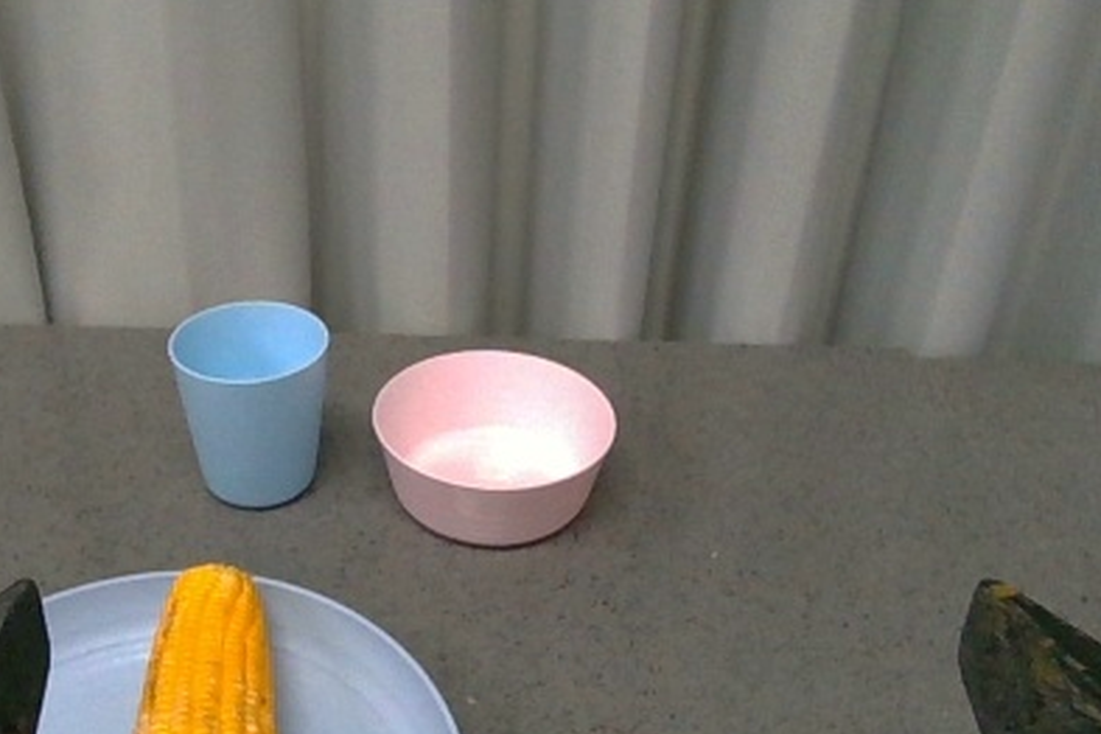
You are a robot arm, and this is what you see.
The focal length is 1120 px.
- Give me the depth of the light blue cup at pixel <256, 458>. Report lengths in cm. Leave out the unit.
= 54.1
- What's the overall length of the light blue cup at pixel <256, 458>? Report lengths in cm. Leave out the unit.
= 10.5
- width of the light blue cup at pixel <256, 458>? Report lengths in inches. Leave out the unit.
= 2.6
